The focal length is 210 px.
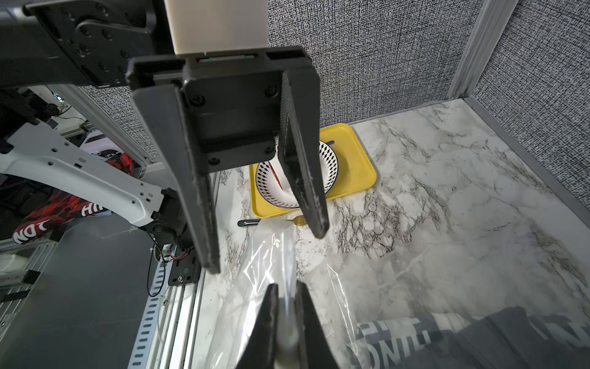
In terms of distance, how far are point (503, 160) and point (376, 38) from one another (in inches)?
15.18

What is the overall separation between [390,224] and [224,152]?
0.402 metres

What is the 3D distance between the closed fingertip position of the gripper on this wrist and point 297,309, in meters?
0.020

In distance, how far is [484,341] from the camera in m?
0.271

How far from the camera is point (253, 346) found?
0.201 feet

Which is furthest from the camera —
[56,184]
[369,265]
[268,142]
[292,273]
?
[369,265]

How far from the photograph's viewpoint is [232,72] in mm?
101

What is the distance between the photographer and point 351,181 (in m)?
0.497

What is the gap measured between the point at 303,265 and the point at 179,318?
0.881 feet

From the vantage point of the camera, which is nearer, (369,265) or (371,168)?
(369,265)

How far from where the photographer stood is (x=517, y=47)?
0.450 meters

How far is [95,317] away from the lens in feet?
1.511

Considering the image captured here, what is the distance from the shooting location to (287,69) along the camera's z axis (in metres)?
0.107

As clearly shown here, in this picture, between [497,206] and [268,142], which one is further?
[497,206]

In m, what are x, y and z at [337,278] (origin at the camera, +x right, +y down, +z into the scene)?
(0.095, 0.176, 0.392)

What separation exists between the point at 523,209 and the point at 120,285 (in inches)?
34.24

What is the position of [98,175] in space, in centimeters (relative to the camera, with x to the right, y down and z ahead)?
(-29.2, -0.5, 31.9)

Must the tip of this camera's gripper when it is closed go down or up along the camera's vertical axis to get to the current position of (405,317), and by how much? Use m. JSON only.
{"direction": "down", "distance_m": 0.160}

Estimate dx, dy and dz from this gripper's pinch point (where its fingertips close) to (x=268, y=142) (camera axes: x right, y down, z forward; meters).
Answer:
(-0.014, -0.074, 0.046)

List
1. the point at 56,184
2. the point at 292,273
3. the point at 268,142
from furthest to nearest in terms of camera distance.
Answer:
the point at 56,184 > the point at 268,142 > the point at 292,273

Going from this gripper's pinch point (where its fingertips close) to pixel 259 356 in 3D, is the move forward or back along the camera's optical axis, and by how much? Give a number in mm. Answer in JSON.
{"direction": "back", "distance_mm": 37}

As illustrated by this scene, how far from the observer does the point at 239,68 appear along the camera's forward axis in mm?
103

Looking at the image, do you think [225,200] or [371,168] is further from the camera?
[225,200]

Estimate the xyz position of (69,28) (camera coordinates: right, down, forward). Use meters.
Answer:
(-0.147, -0.094, 0.138)

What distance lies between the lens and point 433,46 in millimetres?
524

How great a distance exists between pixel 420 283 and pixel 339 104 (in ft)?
1.541

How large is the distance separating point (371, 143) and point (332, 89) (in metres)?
0.181
